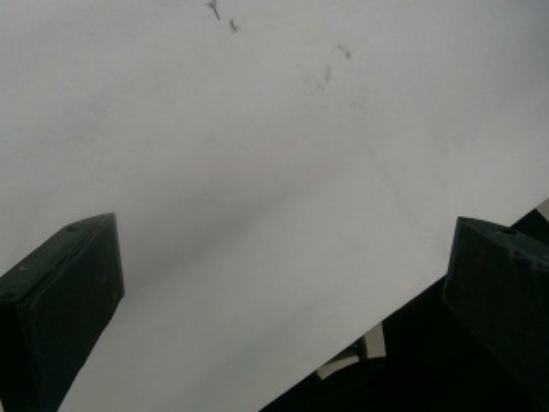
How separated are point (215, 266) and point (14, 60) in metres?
0.120

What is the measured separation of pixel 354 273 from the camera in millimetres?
215

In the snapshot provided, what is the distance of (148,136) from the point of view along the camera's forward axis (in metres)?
0.159

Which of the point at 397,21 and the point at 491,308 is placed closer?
the point at 491,308

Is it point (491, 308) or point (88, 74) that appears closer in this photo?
point (491, 308)

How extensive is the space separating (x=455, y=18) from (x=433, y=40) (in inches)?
0.92

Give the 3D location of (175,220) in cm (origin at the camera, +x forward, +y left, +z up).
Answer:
(16.9, 4.6, -0.7)

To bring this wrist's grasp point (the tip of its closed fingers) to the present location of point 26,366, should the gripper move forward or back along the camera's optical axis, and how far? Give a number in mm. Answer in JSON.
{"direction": "back", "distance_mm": 56}

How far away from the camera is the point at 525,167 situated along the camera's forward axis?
265 millimetres

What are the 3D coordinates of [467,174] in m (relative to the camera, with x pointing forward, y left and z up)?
(0.245, -0.121, 0.020)

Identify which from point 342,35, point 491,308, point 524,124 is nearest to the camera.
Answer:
point 491,308

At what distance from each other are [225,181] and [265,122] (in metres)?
0.034

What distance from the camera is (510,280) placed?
0.255ft

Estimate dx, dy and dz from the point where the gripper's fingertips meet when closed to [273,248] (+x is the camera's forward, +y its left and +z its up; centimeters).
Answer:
(7.7, 0.1, -1.4)

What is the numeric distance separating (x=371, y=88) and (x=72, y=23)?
0.146 m

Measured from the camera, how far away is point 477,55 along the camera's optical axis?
235 millimetres

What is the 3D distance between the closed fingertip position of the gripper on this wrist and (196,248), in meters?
0.073

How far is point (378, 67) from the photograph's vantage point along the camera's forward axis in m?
0.205

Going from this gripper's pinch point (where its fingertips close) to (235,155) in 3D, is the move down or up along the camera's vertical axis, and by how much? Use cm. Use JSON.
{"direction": "up", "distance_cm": 3.2}

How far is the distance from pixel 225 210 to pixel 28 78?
0.323 ft

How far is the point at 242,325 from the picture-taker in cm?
18.9

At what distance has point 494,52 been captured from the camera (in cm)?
24.0

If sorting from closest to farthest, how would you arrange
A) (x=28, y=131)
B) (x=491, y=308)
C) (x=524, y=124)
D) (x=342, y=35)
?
(x=491, y=308)
(x=28, y=131)
(x=342, y=35)
(x=524, y=124)

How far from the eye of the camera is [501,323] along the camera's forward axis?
8.0 cm

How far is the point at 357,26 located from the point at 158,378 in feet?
0.666

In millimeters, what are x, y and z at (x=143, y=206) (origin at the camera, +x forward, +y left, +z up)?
(162, 59, 0)

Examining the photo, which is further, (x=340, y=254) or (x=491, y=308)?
(x=340, y=254)
